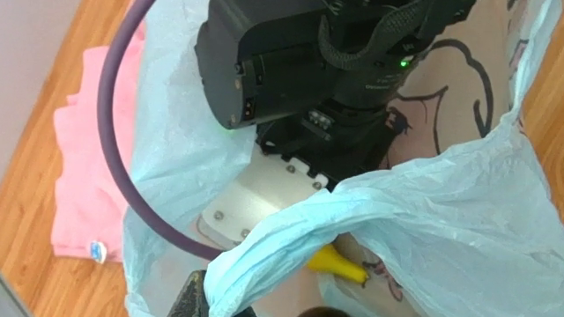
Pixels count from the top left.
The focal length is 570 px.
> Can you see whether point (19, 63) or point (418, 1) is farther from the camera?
Point (19, 63).
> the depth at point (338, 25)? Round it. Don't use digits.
Twenty-seven centimetres.
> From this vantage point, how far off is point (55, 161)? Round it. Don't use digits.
Seventy-seven centimetres.
